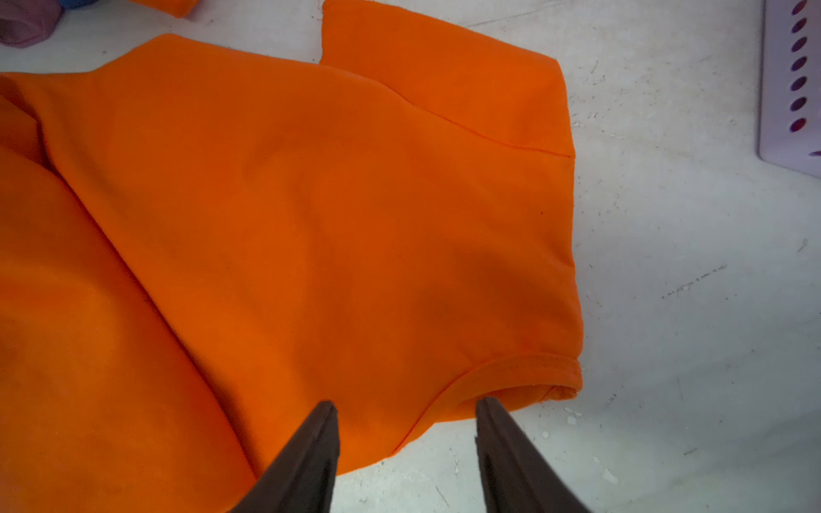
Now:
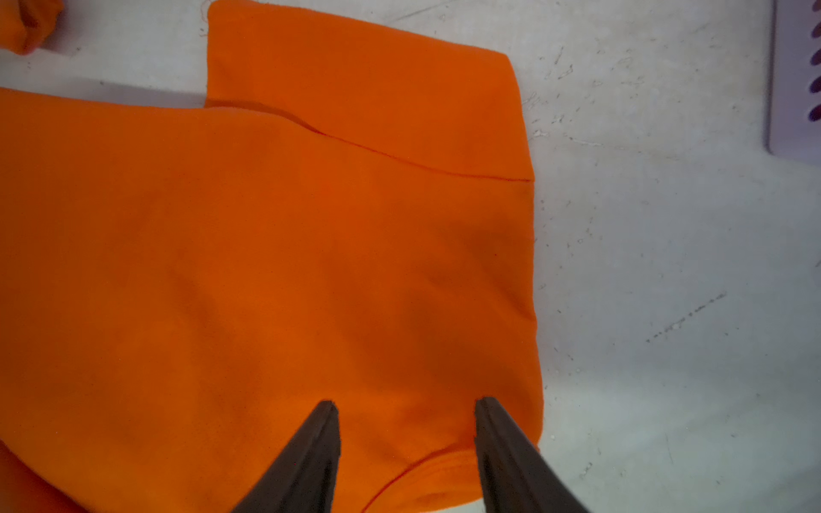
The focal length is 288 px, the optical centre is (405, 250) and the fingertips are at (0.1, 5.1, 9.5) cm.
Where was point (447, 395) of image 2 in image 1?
[505, 316]
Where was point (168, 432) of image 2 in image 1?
[284, 316]
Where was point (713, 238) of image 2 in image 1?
[716, 221]
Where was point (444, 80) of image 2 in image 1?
[508, 73]
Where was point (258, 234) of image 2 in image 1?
[360, 171]
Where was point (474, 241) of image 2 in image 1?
[526, 200]
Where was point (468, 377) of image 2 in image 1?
[522, 304]
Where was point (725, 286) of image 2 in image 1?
[726, 260]
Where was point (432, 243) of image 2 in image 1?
[494, 196]
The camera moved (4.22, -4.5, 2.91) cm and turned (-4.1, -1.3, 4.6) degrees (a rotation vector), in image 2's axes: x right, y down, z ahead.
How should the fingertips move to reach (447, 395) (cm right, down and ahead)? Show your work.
In image 1: (505, 316)
Lens distortion: small
Without the rotation = (505, 316) rotated by (4.1, 1.3, -4.6) degrees = (515, 287)
Parallax in y = 287 - 395 = -108 px
Pixels from centre = 287 - 250 = 37 px
Depth = (focal length * move down - pixels from centre * move ahead) / parallax = (288 * (-4.5) - 37 * 2.91) / (-108) = (-1296 - 107.67) / (-108) = -1403.67 / (-108) = 13.0 cm
Right of the camera ≈ 1.9 cm
Down from the camera ≈ 6.2 cm
From the fingertips = (right, down, depth) - fingertips = (1.9, 6.2, 13.0) - (0.1, 5.1, 9.5) = (1.8, 1.1, 3.5) cm
Between the fingers? no
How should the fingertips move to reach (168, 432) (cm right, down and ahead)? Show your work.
In image 1: (284, 316)
Lens distortion: small
Without the rotation = (284, 316) rotated by (4.1, 1.3, -4.6) degrees = (298, 303)
Parallax in x = 298 - 168 = 130 px
Pixels from centre = 298 - 405 = -107 px
Depth = (focal length * move right - pixels from centre * move ahead) / parallax = (288 * 4.22 - (-107) * 2.91) / 130 = (1215.36 - (-311.37)) / 130 = 1526.73 / 130 = 11.7 cm
Right of the camera ≈ -9.7 cm
Down from the camera ≈ 6.9 cm
From the fingertips = (right, down, depth) - fingertips = (-9.7, 6.9, 11.7) - (0.1, 5.1, 9.5) = (-9.8, 1.8, 2.2) cm
Between the fingers? no
